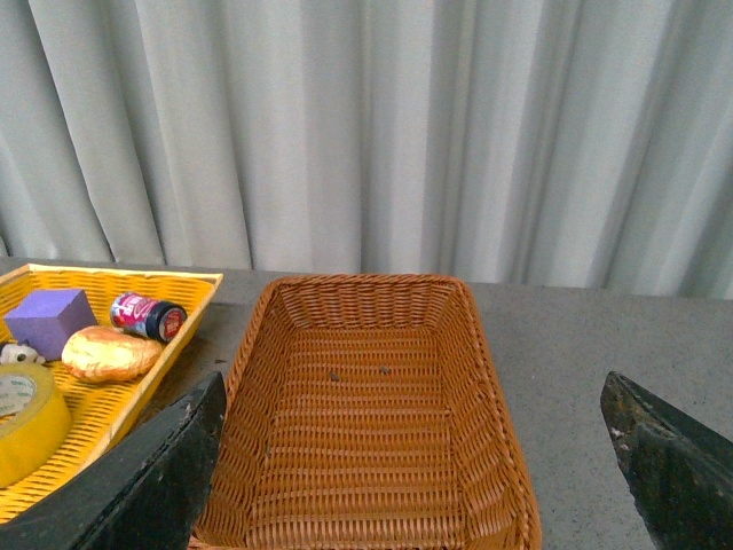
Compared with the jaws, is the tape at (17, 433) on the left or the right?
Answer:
left
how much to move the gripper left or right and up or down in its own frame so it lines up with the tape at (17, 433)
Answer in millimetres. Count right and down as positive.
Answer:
[-298, 228]
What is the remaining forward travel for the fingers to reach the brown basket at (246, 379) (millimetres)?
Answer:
240
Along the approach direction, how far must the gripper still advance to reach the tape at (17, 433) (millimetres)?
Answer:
184
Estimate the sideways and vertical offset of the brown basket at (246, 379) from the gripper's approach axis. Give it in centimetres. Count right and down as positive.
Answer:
[-11.9, 21.8]
